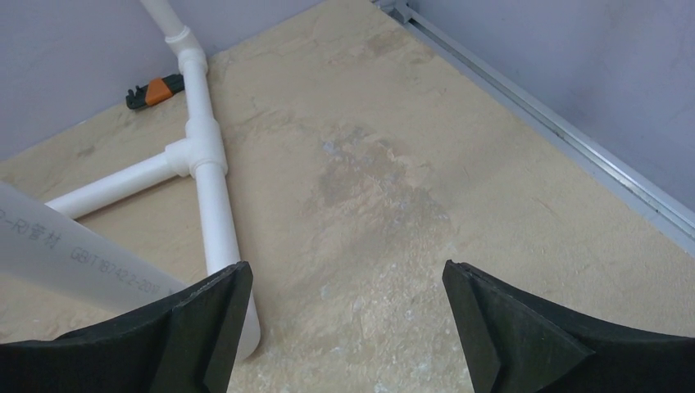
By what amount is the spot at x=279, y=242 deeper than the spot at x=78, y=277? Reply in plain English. Relative to the camera, the spot at x=279, y=242 is deeper than the spot at x=78, y=277 by 16.3 cm.
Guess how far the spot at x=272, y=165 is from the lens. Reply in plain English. Relative to the camera, the spot at x=272, y=165 sits at a depth of 34.0 cm.
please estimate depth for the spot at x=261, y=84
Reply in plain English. The spot at x=261, y=84 appears at a camera distance of 41.5 cm.
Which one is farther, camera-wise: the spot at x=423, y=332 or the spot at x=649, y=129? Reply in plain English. Looking at the spot at x=423, y=332 and the spot at x=649, y=129, the one further back is the spot at x=649, y=129.
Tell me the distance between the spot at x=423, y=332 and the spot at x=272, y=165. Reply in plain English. From the spot at x=423, y=332 to the spot at x=272, y=165 it is 20.3 cm.
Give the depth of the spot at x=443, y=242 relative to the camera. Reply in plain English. The spot at x=443, y=242 appears at a camera distance of 26.1 cm.
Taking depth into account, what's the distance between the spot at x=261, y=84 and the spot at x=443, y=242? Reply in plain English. As the crow flies, the spot at x=261, y=84 to the spot at x=443, y=242 is 28.6 cm.
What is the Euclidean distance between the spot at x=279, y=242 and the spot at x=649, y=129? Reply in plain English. The segment joining the spot at x=279, y=242 and the spot at x=649, y=129 has a length of 30.4 cm.
